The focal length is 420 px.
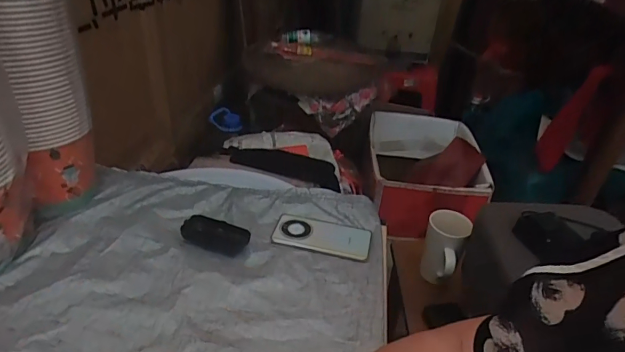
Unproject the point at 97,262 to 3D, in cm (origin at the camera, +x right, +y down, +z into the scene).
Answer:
(-31.7, 12.7, 61.7)

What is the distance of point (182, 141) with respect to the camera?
1.548 metres

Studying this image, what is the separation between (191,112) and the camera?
1.482 metres

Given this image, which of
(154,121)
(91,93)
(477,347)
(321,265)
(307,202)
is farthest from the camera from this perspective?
(154,121)

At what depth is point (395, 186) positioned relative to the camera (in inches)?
50.37

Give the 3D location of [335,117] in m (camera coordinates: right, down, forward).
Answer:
(0.079, -0.201, 1.424)

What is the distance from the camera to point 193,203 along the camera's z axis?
29.18 inches

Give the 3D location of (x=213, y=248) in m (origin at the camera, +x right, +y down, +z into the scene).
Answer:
(-0.158, 0.116, 0.667)

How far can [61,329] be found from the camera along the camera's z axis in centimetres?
51.4

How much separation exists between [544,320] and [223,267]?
44.7 cm

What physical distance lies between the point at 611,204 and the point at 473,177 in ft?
1.805

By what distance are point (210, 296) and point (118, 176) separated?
369 mm

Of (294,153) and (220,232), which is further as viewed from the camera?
(294,153)

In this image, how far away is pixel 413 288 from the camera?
85.6cm

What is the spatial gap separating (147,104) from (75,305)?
670 millimetres

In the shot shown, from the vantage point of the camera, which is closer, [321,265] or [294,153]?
[321,265]

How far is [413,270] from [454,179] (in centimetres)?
78.4

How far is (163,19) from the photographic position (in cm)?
110.7

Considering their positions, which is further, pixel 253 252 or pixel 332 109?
pixel 332 109

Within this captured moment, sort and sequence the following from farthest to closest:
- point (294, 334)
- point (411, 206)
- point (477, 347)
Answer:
point (411, 206) → point (294, 334) → point (477, 347)

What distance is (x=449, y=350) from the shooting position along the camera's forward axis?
323 millimetres

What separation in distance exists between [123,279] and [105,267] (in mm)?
40

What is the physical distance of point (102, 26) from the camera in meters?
0.905
